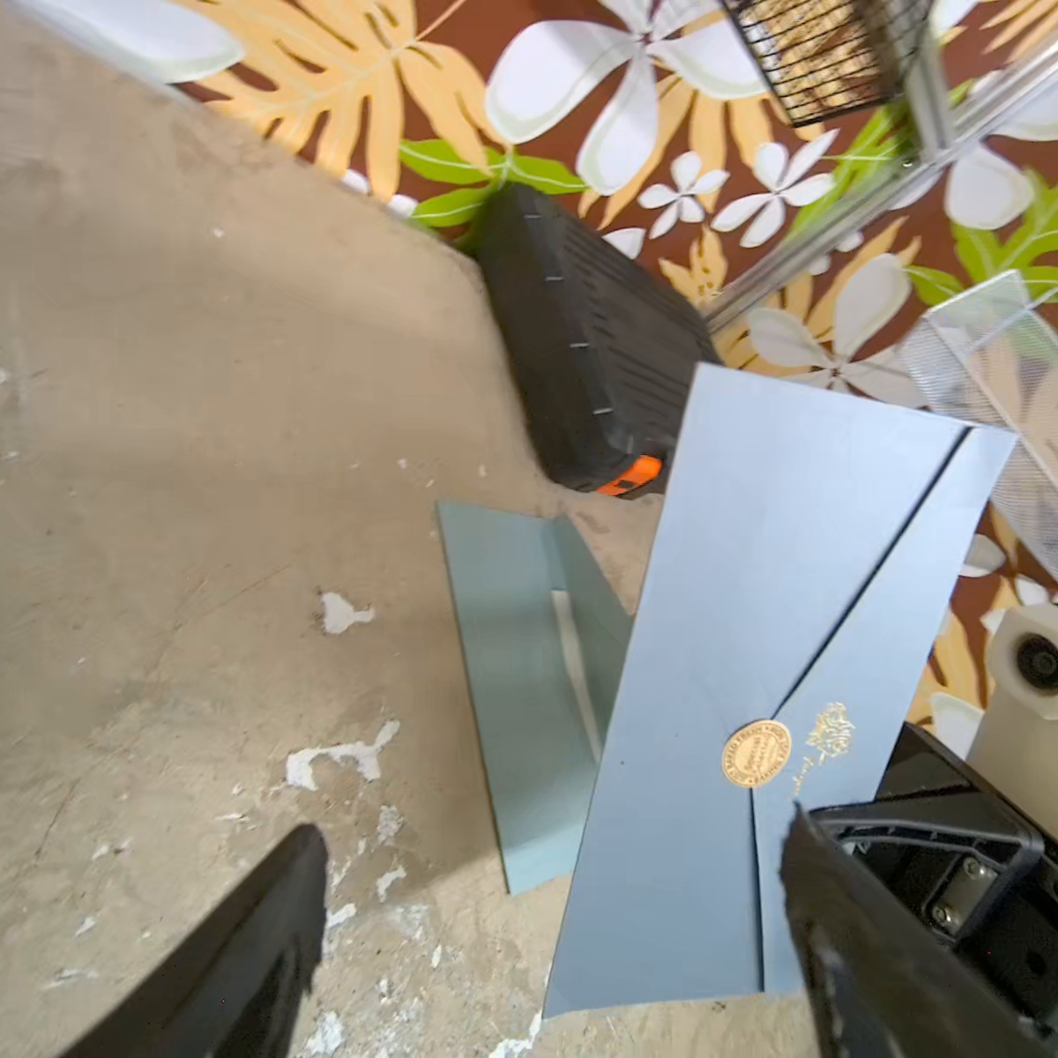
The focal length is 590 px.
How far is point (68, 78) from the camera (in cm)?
32.4
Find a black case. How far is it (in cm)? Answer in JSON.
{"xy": [607, 339], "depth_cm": 52.0}
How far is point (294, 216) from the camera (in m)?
0.411
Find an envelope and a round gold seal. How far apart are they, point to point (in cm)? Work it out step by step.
Envelope: pixel (825, 501), depth ≈ 17.4 cm
Round gold seal: pixel (760, 747), depth ≈ 19.7 cm
Difference across the image ≈ 7.7 cm
Depth difference = 19.7 - 17.4 = 2.3 cm
Straight-line distance = √(difference across the image² + depth difference²) = √(7.7² + 2.3²) = 8.0 cm
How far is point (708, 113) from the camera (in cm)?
56.7
